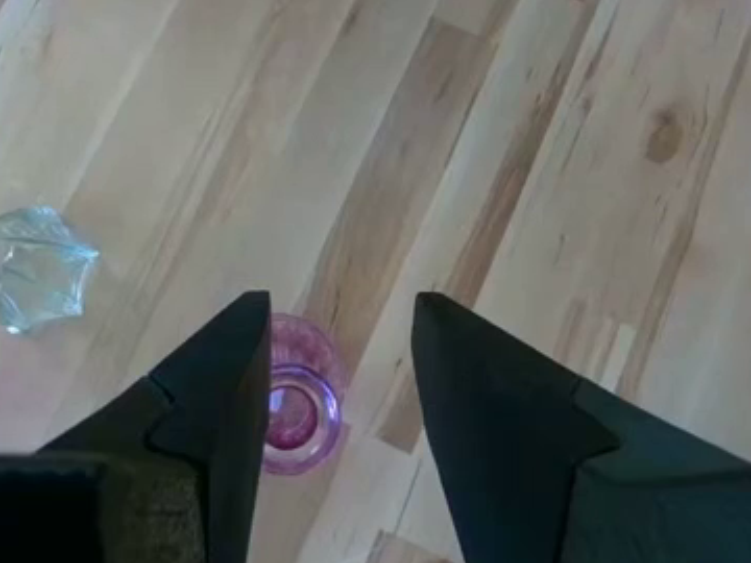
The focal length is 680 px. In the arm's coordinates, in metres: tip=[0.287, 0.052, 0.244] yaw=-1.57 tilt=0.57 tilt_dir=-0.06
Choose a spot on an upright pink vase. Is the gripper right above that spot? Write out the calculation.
Upright pink vase: pixel (297, 409)
Going straight down, the gripper lands at: (295, 345)
Offset right in the picture: about -0.005 m
Offset up in the picture: about -0.022 m
Picture right, in the arm's axes = (cos(yaw), sin(yaw)) = (cos(-1.57), sin(-1.57)) = (0.001, -1.000)
Picture up, in the arm's axes = (-sin(yaw), cos(yaw)) = (1.000, 0.001)
Move = offset right * picture right + offset up * picture up = -0.005 * (0.001, -1.000) + (-0.022) * (1.000, 0.001) = (-0.022, 0.005) m
Target = tip + move = (0.287, 0.052) + (-0.022, 0.005) = (0.265, 0.057) m
Length of the move = sqrt((-0.022)^2 + 0.005^2) = 0.023 m
Lined up (within 0.02 m)? 0.023 >= 0.02, so no
